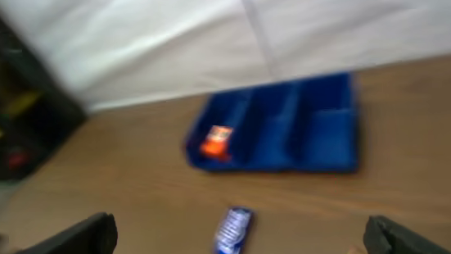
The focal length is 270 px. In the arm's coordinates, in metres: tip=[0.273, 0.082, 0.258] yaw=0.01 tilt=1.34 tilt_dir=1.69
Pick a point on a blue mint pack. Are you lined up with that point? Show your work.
Blue mint pack: pixel (232, 231)
Going straight down, the gripper lands: below the image
Offset right in the image ≈ -0.130 m
Offset up in the image ≈ 0.136 m
Image right, in the arm's axes = (cos(yaw), sin(yaw)) = (cos(0.01), sin(0.01)) = (1.000, 0.010)
Image up, in the arm's axes = (-sin(yaw), cos(yaw)) = (-0.010, 1.000)
Move = offset right * image right + offset up * image up = -0.130 * (1.000, 0.010) + 0.136 * (-0.010, 1.000) = (-0.131, 0.135) m
Target = tip + move = (0.273, 0.082) + (-0.131, 0.135) = (0.142, 0.217) m
Length of the move = sqrt((-0.131)^2 + 0.135^2) = 0.188 m
Lined up (within 0.02 m)? 0.188 >= 0.02, so no
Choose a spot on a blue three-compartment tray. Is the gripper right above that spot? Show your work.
Blue three-compartment tray: pixel (290, 118)
Going straight down, the gripper lands: below the image
Offset right in the image ≈ -0.010 m
Offset up in the image ≈ 0.279 m
Image right, in the arm's axes = (cos(yaw), sin(yaw)) = (cos(0.01), sin(0.01)) = (1.000, 0.010)
Image up, in the arm's axes = (-sin(yaw), cos(yaw)) = (-0.010, 1.000)
Move = offset right * image right + offset up * image up = -0.010 * (1.000, 0.010) + 0.279 * (-0.010, 1.000) = (-0.013, 0.279) m
Target = tip + move = (0.273, 0.082) + (-0.013, 0.279) = (0.260, 0.361) m
Length of the move = sqrt((-0.013)^2 + 0.279^2) = 0.279 m
Lined up (within 0.02 m)? 0.279 >= 0.02, so no
